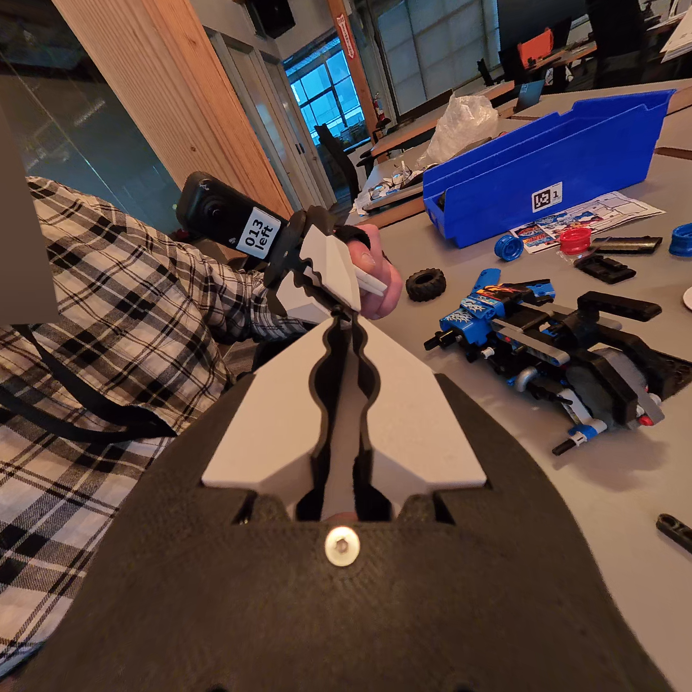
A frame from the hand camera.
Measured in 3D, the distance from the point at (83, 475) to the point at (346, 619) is 24.8 centimeters.
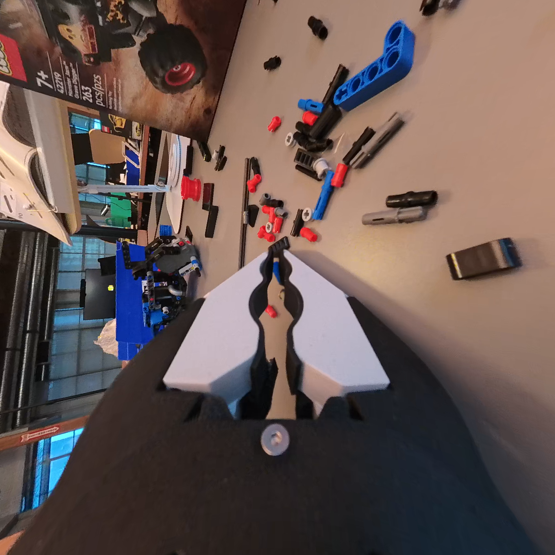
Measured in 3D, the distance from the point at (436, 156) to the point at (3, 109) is 42.5 centimeters.
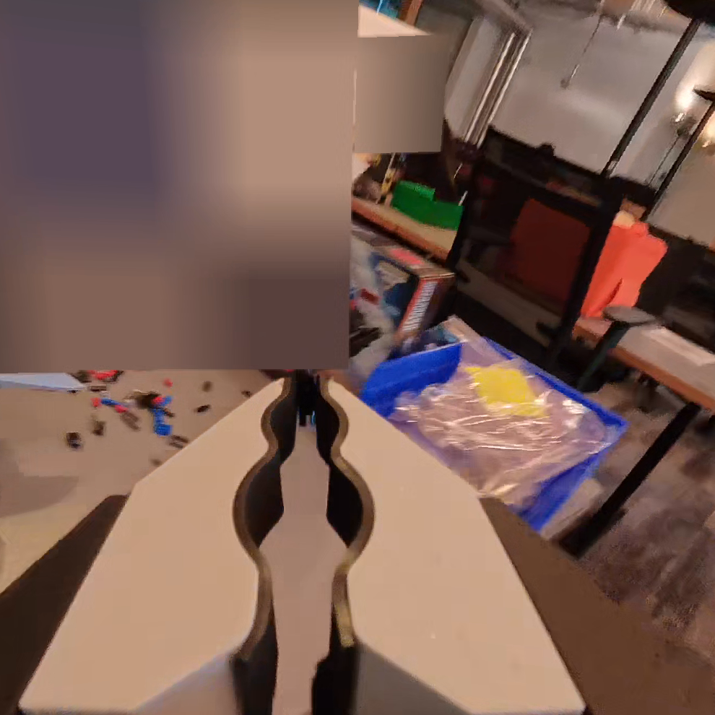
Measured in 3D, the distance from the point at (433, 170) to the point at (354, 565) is 288.1 centimeters.
